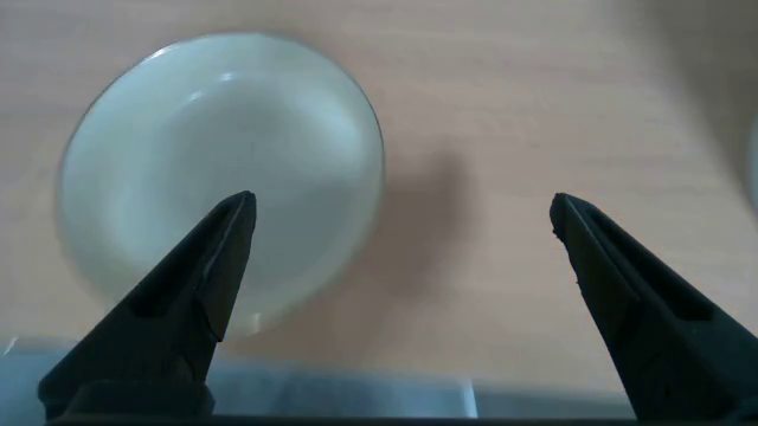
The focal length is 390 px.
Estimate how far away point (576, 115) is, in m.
0.200
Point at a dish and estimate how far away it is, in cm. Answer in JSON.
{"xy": [225, 178], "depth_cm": 18.6}
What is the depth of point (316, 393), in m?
0.155
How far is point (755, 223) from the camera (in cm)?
17.4
